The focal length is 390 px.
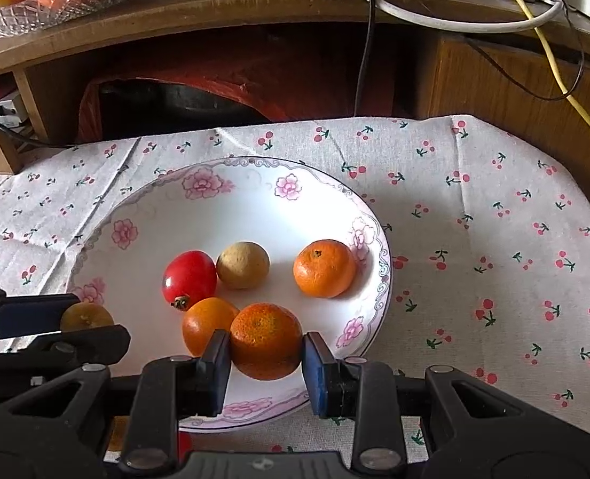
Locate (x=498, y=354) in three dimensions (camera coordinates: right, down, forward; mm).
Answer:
(114, 62, 194)

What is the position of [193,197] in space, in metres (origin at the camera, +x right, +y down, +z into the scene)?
(-0.070, -0.029, 0.270)

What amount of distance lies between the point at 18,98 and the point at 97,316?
0.354 m

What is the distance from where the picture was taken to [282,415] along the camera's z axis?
0.480 ft

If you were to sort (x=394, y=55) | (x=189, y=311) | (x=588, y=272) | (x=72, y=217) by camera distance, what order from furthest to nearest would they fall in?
(x=394, y=55)
(x=72, y=217)
(x=588, y=272)
(x=189, y=311)

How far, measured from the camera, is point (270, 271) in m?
0.238

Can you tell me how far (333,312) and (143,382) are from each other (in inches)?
5.54

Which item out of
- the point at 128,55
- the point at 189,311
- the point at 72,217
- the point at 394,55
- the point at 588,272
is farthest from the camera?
the point at 394,55

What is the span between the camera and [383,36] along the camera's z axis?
467 millimetres

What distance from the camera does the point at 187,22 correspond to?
10.51 inches

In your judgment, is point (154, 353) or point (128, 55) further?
point (128, 55)

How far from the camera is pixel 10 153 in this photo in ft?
1.125

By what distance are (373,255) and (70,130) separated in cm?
38.0

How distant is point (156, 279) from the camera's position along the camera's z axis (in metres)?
0.238

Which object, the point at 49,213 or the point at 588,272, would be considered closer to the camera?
the point at 588,272

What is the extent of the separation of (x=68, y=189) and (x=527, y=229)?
15.18 inches

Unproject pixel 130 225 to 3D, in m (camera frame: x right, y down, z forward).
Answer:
(-0.110, -0.010, 0.250)

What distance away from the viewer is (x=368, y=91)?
17.18 inches

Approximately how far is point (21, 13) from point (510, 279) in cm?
42.3

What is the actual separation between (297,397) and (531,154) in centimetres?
25.5

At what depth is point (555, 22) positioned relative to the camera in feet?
0.751

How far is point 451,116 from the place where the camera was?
0.972 feet

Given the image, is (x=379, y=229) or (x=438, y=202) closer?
(x=379, y=229)
